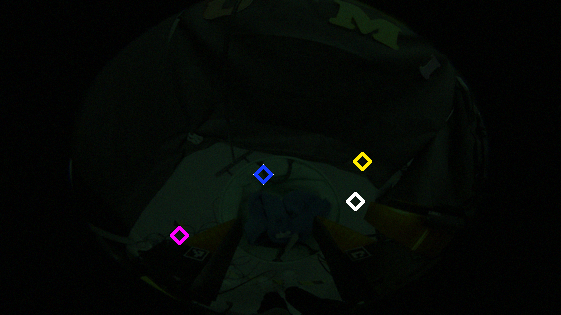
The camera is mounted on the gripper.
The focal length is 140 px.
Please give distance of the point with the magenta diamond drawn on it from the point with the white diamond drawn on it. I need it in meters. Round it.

1.07 meters

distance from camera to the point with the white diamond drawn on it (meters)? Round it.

0.76 meters

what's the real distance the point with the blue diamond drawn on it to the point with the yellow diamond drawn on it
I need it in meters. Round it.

0.68 meters

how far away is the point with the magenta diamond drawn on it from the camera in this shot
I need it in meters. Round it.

0.51 meters

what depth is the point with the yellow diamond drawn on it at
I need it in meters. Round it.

0.79 meters

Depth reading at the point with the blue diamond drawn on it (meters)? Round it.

0.45 meters

